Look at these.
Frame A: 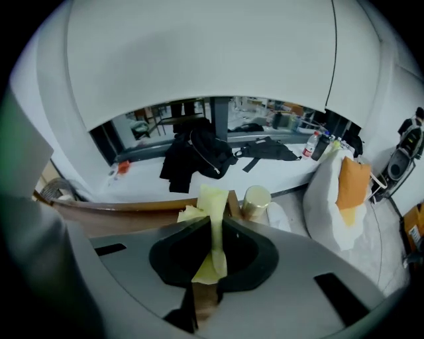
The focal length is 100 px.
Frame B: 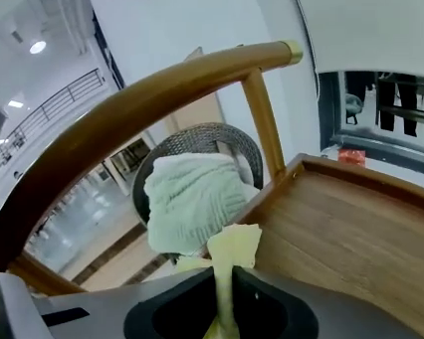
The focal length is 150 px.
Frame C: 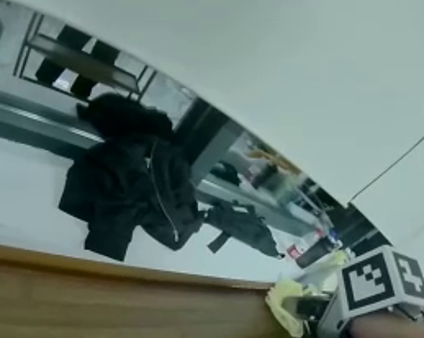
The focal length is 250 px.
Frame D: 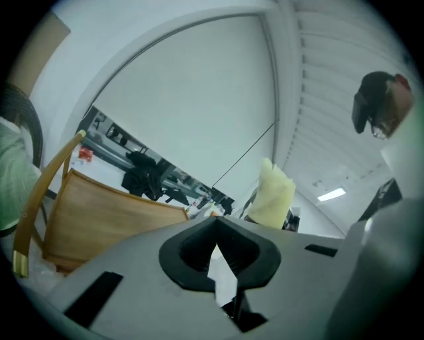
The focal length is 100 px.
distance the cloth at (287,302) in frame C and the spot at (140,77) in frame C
About 152.3 centimeters
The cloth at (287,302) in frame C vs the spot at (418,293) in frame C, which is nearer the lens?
The spot at (418,293) in frame C
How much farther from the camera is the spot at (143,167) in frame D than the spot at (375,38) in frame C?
21.2 centimeters
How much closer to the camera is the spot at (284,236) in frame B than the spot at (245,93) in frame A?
30.9 centimeters
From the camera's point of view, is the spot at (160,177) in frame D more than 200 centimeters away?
Nope
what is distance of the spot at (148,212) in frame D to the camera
About 39.6 centimeters
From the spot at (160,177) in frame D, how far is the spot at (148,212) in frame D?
About 67.0 centimeters
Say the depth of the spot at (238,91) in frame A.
About 40.7 centimeters
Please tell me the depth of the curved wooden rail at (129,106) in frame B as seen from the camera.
About 7.4 centimeters
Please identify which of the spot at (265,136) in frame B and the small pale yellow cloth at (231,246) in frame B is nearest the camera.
The small pale yellow cloth at (231,246) in frame B
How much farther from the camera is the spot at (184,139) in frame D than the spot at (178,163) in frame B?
28.3 centimeters
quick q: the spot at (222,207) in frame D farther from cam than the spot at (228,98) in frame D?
Yep
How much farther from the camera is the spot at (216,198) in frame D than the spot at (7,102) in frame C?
176.2 centimeters
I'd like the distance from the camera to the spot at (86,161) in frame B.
About 6.8 centimeters
